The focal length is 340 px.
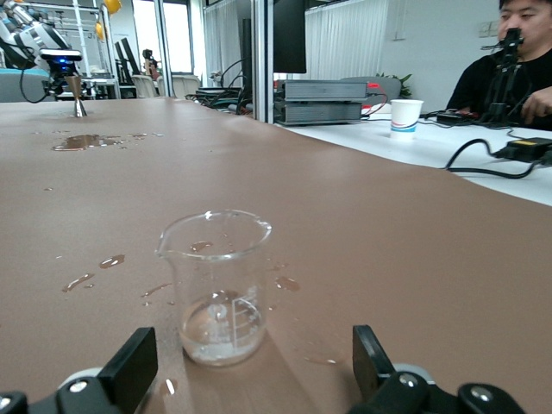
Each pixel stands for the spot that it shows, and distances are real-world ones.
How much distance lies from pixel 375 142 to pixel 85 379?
70.5 cm

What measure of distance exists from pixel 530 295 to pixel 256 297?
7.02 inches

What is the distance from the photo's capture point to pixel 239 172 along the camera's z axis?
470 millimetres

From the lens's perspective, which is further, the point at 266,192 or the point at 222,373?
the point at 266,192

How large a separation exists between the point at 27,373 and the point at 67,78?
1079mm

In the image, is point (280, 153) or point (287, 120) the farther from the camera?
point (287, 120)

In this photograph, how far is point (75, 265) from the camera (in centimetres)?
24.1

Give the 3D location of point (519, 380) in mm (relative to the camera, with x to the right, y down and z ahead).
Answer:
(112, 80, 154)

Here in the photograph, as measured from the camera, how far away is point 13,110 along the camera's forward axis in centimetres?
117.7

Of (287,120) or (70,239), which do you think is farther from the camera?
(287,120)

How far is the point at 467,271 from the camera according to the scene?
0.780ft

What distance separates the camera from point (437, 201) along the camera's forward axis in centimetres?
36.7

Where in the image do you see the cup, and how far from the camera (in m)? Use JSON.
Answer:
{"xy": [216, 286], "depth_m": 0.153}

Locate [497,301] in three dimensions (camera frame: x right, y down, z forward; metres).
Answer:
(0.137, 0.058, 0.207)

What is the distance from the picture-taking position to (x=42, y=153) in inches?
22.11

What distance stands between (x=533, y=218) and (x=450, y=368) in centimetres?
24.3

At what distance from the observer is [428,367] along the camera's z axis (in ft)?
0.53

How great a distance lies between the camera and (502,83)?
96.9 centimetres
